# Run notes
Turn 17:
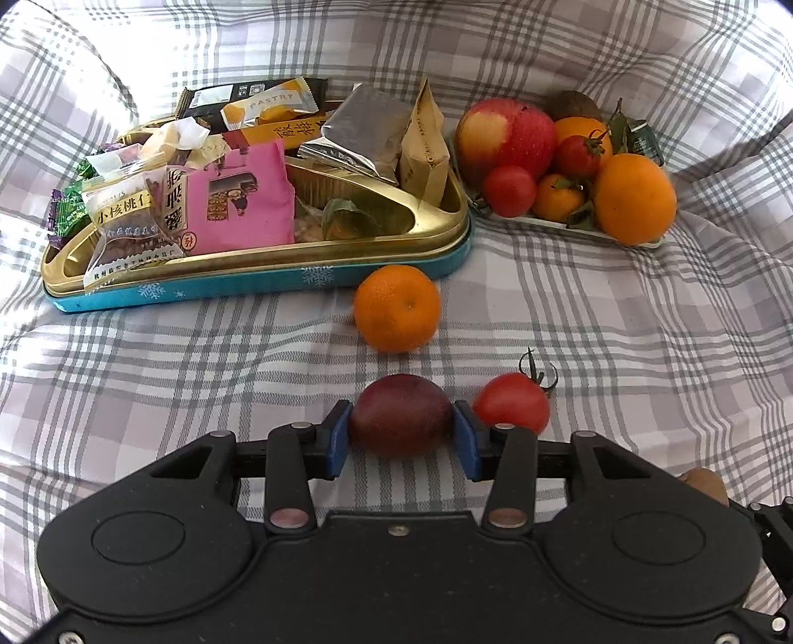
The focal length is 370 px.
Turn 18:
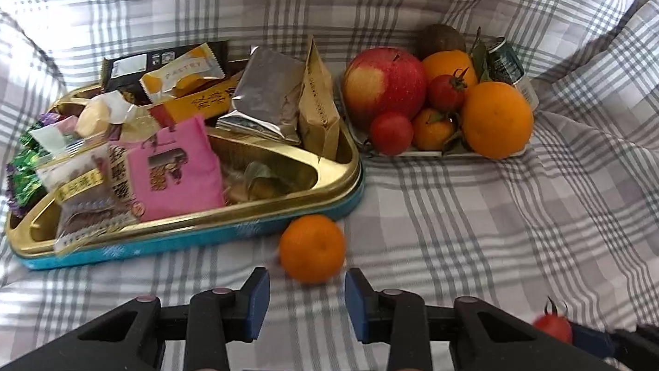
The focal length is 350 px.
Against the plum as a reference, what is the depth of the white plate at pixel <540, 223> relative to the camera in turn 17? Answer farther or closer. farther
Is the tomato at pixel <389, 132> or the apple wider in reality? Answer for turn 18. the apple
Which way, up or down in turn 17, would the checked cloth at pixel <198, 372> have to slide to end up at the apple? up
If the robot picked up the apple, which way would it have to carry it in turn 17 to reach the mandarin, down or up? down
